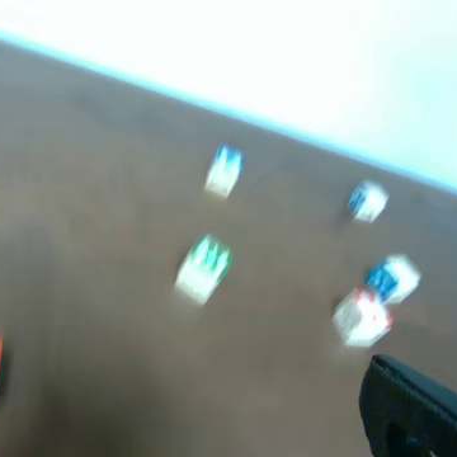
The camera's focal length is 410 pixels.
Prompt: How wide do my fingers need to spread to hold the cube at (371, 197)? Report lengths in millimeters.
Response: around 49 mm

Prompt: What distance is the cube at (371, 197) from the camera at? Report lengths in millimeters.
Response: around 522 mm

